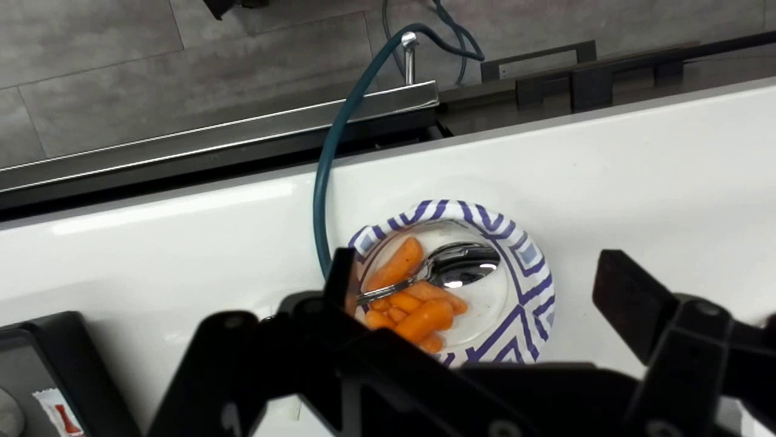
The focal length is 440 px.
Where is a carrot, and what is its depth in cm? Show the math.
Pixel: (399, 264)
Endpoints: (378, 288), (420, 245)
Apparent span = √((420 − 378)² + (288 − 245)²) = 60 px
True span ≈ 4.3 cm
Depth = focal length × true span ÷ apparent span = 440 × 4.3 ÷ 60 = 31.5 cm
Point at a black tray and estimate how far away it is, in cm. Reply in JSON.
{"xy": [91, 367], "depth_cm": 34.0}
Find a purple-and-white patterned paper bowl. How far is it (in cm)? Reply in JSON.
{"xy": [537, 294], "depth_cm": 28.8}
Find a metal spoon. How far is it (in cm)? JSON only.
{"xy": [464, 264], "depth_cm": 31.1}
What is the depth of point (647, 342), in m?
0.129
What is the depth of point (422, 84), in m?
0.338
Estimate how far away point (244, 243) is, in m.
0.324
